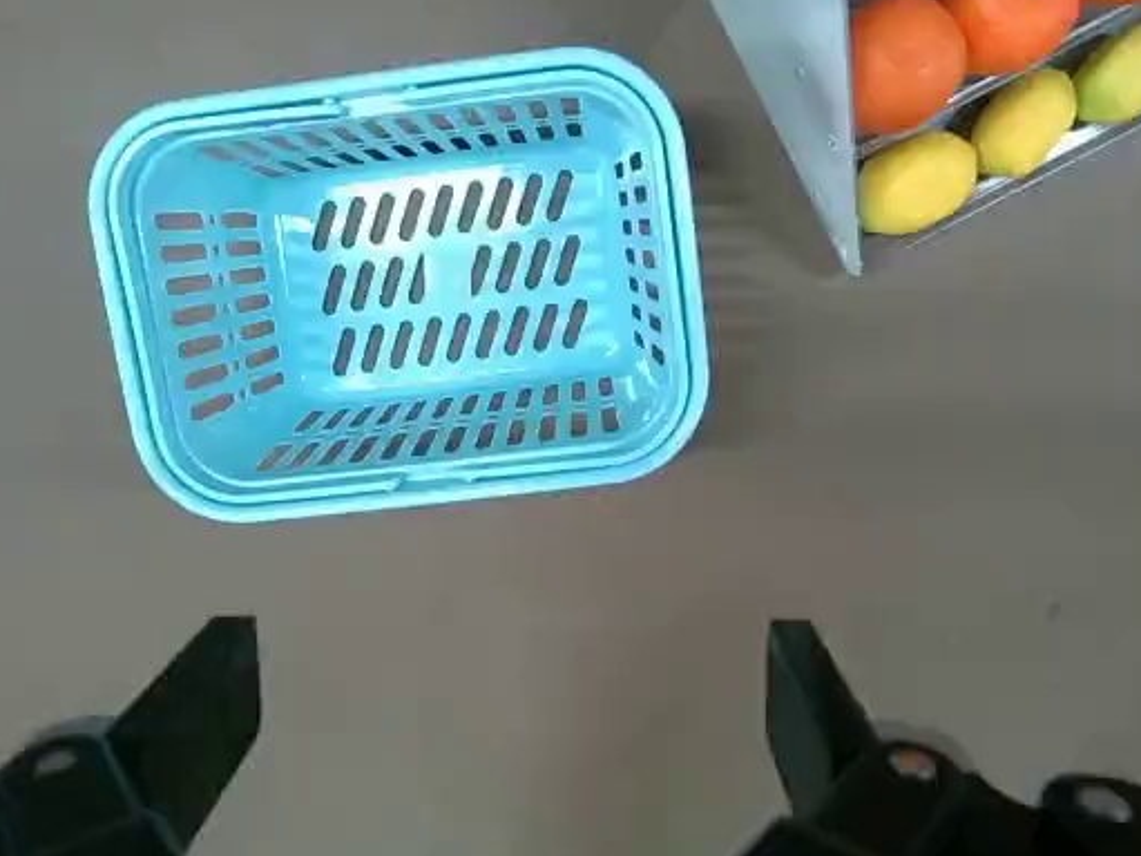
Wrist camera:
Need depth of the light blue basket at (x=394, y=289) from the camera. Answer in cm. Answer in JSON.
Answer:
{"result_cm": 64.4}
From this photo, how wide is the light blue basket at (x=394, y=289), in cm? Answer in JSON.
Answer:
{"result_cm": 31.8}
